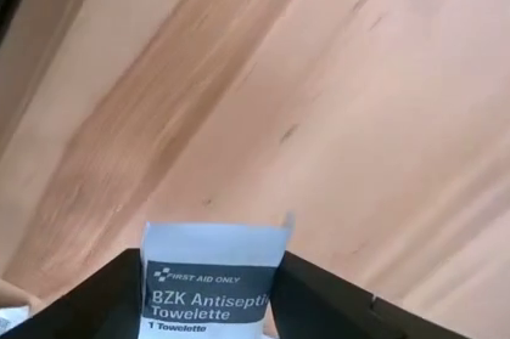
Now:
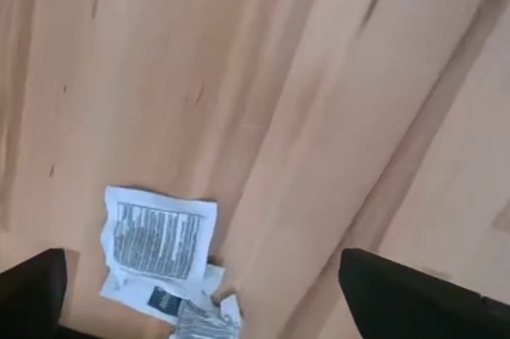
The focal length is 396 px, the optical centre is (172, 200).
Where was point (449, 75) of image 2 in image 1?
out of view
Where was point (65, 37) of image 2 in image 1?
[238, 149]
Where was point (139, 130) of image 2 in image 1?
hidden
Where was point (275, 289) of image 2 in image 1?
out of view
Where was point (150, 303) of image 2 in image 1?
out of view
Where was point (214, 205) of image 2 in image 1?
out of view
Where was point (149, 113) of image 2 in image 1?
hidden
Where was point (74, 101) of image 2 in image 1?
[212, 217]
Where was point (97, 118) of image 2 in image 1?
hidden
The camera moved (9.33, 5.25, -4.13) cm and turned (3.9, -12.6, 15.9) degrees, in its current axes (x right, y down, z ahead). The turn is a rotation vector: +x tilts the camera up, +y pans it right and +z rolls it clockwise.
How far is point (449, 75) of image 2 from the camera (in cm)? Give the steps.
Match in image 1: out of view, so can't triangulate
Estimated depth ≈ 15.9 cm
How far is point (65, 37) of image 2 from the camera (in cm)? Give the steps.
Match in image 1: (238, 149)
Lens distortion: small
Corrected for the turn = (238, 149) rotated by (-3.9, 12.6, -15.9) degrees = (316, 144)
Shift in x = 316 − 65 = 251 px
Pixels from centre = 316 − 172 = 144 px
Depth = (focal length × move right − pixels from centre × move ahead) / shift = (396 × 9.33 − 144 × (-4.13)) / 251 = (3694.68 − (-594.72)) / 251 = 4289.4 / 251 = 17.1 cm
